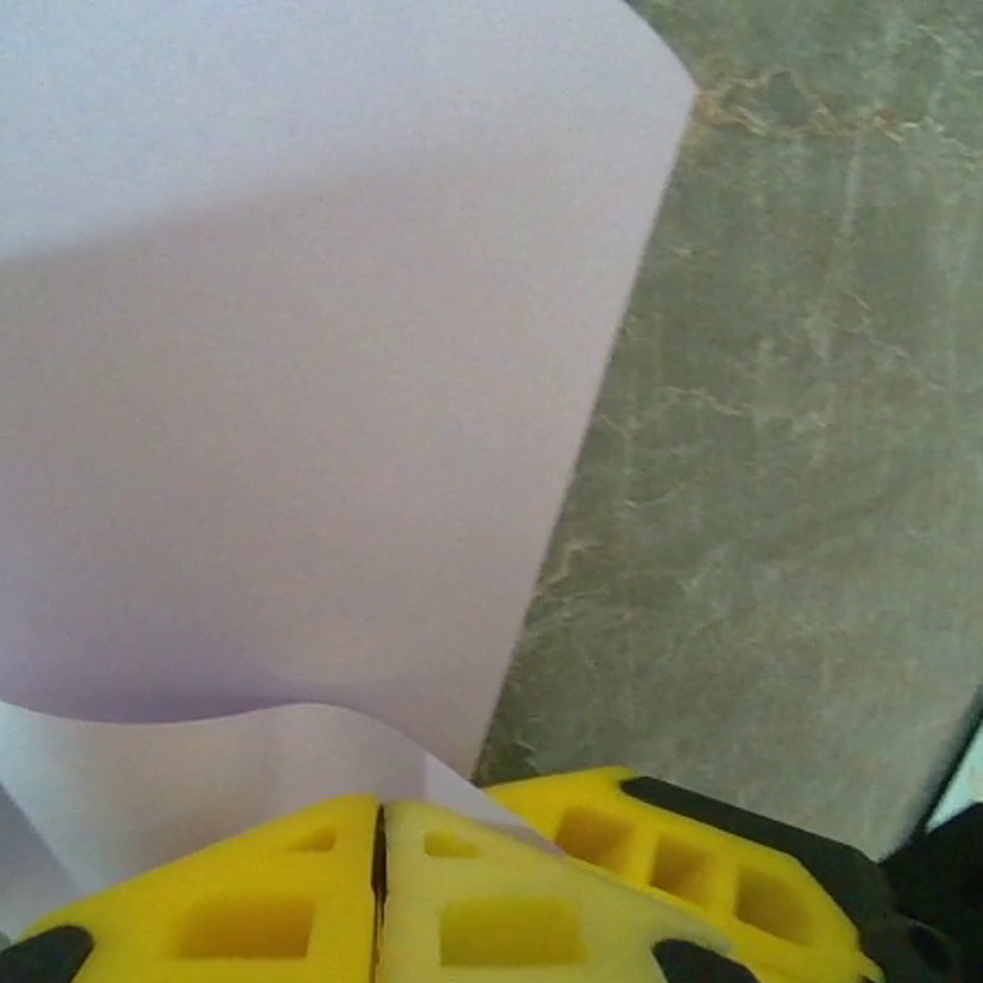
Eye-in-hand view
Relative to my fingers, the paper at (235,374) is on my left.
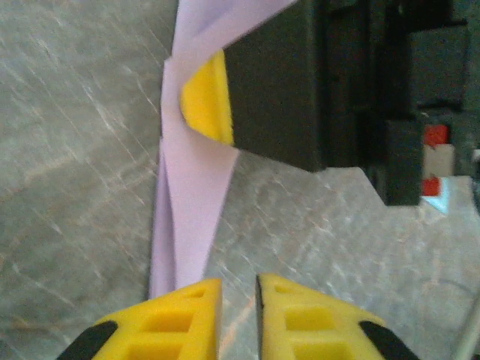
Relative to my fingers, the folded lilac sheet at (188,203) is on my left.
